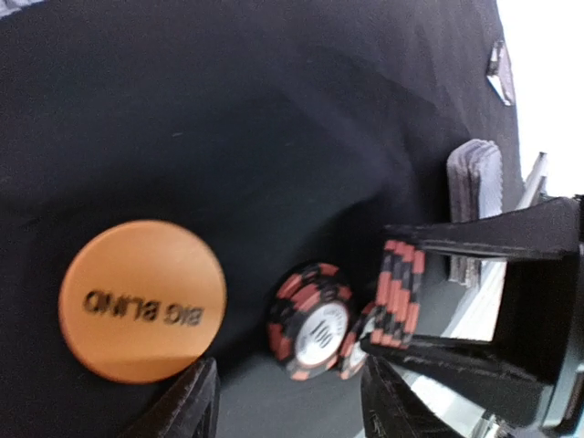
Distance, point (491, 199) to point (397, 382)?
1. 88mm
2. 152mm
2
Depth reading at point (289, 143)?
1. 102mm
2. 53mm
1
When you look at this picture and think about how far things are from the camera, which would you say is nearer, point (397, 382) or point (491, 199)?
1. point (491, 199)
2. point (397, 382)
2
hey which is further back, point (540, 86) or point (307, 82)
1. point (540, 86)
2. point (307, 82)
1
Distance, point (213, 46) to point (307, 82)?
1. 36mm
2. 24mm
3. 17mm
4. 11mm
1
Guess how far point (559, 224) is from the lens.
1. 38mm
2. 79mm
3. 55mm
2
